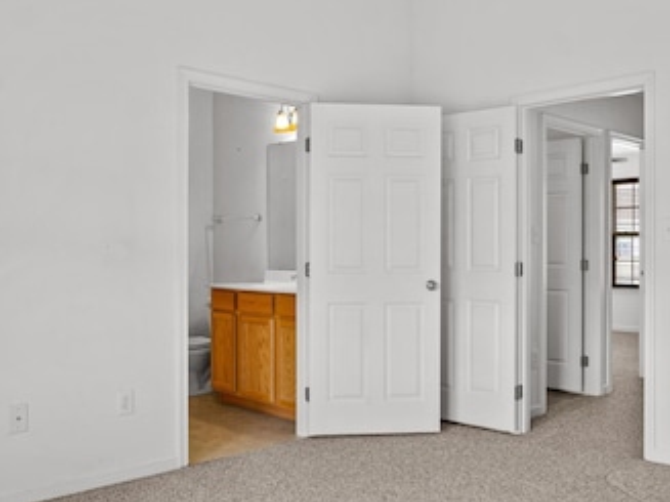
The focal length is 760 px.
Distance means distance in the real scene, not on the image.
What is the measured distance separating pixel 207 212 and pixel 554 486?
3900mm

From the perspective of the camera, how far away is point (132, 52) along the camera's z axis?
389 centimetres

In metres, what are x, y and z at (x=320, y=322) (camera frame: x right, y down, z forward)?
(-0.08, 0.42, 4.52)

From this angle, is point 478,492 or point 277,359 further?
point 277,359

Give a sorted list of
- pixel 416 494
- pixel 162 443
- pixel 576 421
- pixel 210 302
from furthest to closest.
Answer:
pixel 210 302
pixel 576 421
pixel 162 443
pixel 416 494

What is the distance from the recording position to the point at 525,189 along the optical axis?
4434 millimetres

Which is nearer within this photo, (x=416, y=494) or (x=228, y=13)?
(x=416, y=494)

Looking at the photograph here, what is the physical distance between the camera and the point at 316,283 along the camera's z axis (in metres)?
4.51

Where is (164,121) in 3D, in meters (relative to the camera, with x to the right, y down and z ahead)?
(-0.87, -0.67, 3.99)

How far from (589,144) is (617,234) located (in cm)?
464

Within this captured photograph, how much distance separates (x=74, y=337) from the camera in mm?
3724

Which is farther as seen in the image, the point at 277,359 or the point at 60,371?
the point at 277,359

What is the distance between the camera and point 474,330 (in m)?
4.60

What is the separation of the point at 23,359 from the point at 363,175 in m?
2.07

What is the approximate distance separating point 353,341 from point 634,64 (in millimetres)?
2222

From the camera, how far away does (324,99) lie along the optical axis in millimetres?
4663

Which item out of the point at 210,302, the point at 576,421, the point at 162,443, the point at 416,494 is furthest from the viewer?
the point at 210,302

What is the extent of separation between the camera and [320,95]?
465 cm

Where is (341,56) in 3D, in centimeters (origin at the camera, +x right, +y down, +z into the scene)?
(5, -122, 473)

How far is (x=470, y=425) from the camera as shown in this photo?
15.2 feet

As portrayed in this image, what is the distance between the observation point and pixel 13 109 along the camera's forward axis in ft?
11.6

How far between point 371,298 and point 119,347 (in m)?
1.46

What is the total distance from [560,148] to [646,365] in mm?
2254
